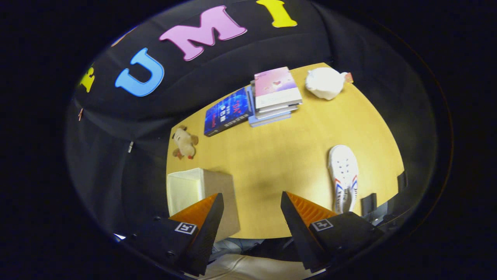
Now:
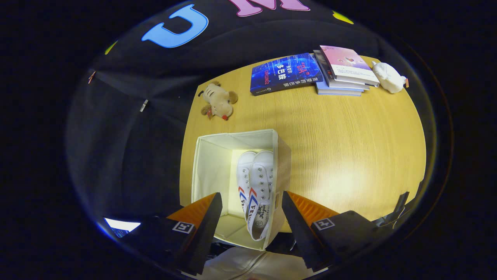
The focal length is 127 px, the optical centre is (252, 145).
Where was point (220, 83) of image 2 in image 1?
[186, 126]
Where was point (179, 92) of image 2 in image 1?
[158, 134]
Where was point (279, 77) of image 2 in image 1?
[221, 119]
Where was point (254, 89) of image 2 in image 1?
[206, 132]
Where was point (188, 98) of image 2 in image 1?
[167, 139]
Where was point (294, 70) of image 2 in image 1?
[231, 111]
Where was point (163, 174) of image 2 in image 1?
[156, 206]
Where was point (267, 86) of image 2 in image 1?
[214, 129]
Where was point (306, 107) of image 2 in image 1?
[244, 140]
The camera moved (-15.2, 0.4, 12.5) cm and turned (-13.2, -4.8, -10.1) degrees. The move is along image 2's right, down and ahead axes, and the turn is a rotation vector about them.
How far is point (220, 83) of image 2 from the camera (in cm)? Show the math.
Same point in image 1: (186, 126)
Lens distortion: too large to triangulate
Depth ≈ 60.3 cm
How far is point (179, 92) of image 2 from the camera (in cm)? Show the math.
Same point in image 1: (158, 134)
Lens distortion: too large to triangulate
Depth ≈ 78.3 cm
